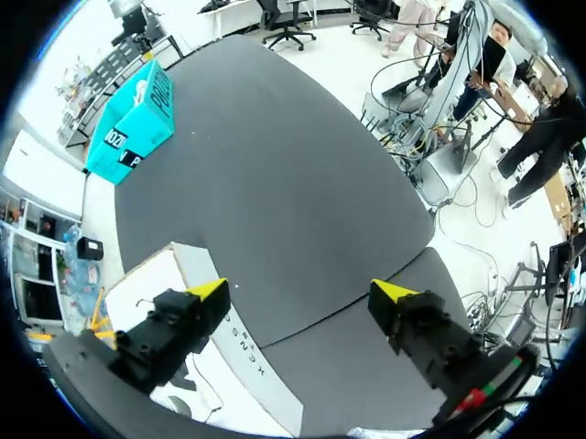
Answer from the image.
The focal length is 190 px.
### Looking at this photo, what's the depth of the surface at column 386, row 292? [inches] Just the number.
3.4

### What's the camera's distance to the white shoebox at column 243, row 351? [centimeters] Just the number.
23.4

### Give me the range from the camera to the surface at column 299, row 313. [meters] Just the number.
0.295

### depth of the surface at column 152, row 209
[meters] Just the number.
0.377

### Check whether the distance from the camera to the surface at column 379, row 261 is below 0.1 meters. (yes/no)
no

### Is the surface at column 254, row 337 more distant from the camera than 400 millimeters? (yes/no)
no

